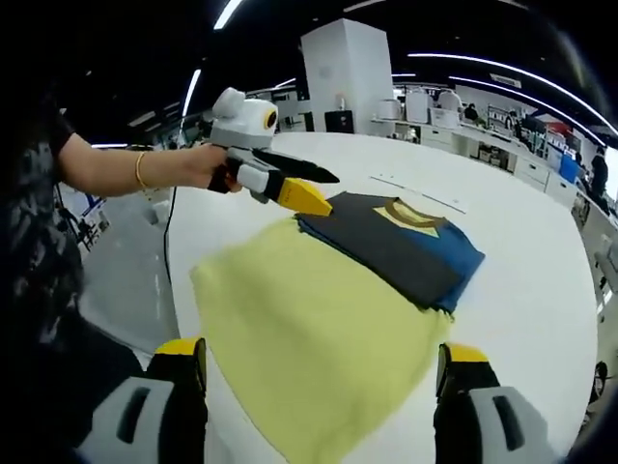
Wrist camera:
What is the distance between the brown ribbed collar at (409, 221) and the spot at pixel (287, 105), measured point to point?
246.8 in
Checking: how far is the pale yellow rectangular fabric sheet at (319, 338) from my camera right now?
8.4 in
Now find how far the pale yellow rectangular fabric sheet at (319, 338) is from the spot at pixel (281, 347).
1.7 in
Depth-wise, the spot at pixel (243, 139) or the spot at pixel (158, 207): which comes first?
the spot at pixel (243, 139)
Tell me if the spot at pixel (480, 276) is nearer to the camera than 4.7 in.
no
